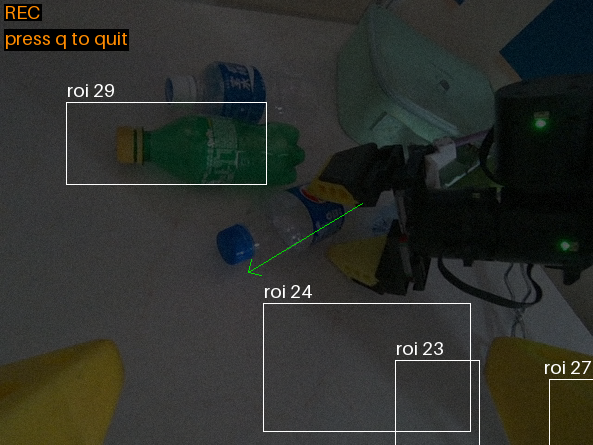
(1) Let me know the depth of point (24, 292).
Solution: 23.6 centimeters
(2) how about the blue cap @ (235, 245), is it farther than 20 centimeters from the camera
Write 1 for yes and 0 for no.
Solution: 1
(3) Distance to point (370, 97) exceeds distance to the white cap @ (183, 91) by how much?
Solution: 12.2 centimeters
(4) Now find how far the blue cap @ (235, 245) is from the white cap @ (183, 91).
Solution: 15.6 centimeters
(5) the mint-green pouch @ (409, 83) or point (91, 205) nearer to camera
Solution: point (91, 205)
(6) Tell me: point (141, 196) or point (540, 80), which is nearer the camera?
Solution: point (540, 80)
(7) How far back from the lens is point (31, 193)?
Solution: 26.8 centimeters
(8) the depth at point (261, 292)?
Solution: 31.8 centimeters
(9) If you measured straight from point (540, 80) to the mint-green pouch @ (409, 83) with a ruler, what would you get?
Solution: 24.3 centimeters
